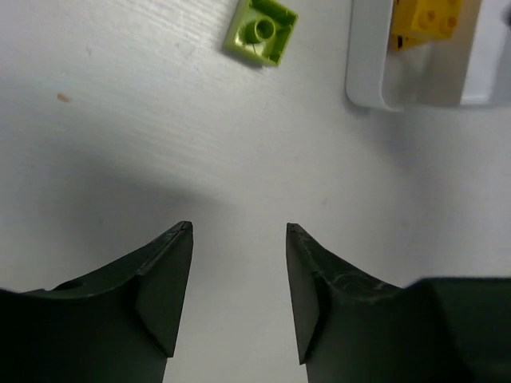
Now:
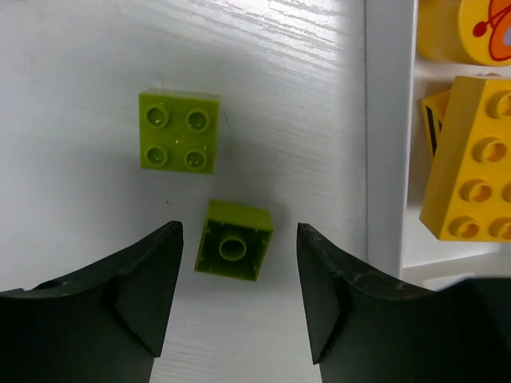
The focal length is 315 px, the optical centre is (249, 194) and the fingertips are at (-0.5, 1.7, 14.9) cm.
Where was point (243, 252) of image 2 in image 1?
[273, 32]
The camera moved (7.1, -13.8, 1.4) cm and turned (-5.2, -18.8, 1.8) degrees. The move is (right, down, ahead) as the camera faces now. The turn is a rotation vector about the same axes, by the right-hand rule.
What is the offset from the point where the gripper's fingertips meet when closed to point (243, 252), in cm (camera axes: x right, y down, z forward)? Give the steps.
Match in image 1: (273, 32)
Lens distortion: small
With the camera's turn undone = (273, 32) rotated by (5.2, 18.8, -1.8) degrees = (382, -25)
Shift in y = -25 - 252 = -277 px
Pixels from centre = -25 - 194 = -219 px
Depth = (focal length · move down - pixels from centre · move ahead) / shift = (315 · (-13.8) - (-219) · 1.4) / (-277) = (-4347 - (-306.6)) / (-277) = -4040.4 / (-277) = 14.6 cm
Right of the camera = (x - centre x) · depth / focal length = (243 - 249) · 14.6 / 315 = -0.3 cm
Down from the camera = (y - centre y) · depth / focal length = (252 - 194) · 14.6 / 315 = 2.7 cm
From the fingertips = (right, down, depth) - fingertips = (-0.3, 2.7, 14.6) - (-0.5, 1.7, 14.9) = (0.2, 1.0, -0.3) cm
If I closed now, would that point be between the fingertips? yes
